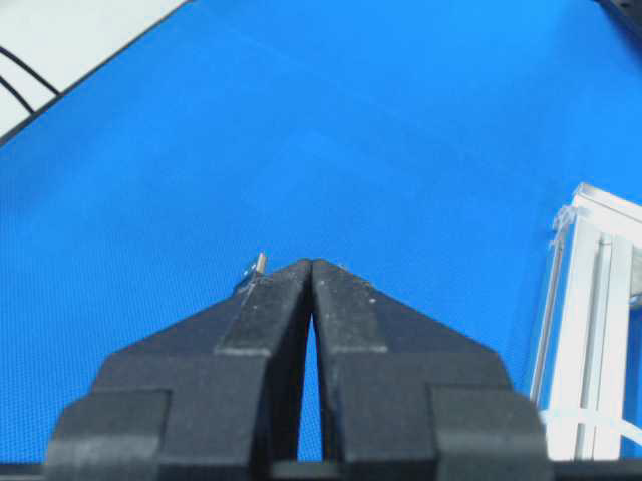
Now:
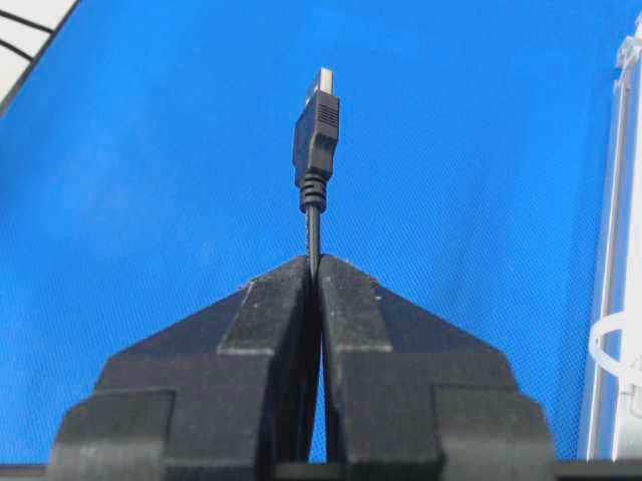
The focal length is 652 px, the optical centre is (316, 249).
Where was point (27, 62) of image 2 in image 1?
[28, 114]
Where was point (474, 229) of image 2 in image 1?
hidden
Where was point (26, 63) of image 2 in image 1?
[27, 114]
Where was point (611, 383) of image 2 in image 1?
out of view
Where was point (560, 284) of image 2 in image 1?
hidden
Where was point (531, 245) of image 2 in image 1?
hidden
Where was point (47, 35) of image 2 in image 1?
[53, 95]
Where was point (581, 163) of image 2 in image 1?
[515, 302]
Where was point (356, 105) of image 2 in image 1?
[326, 212]
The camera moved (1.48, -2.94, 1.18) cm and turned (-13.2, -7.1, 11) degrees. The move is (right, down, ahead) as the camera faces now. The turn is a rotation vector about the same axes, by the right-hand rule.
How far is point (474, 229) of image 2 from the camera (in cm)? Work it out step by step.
Match in image 1: hidden, so can't triangulate
Depth by eye ~ 25.9 cm
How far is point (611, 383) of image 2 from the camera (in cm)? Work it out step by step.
Match in image 1: out of view, so can't triangulate
Depth by eye ~ 20.6 cm
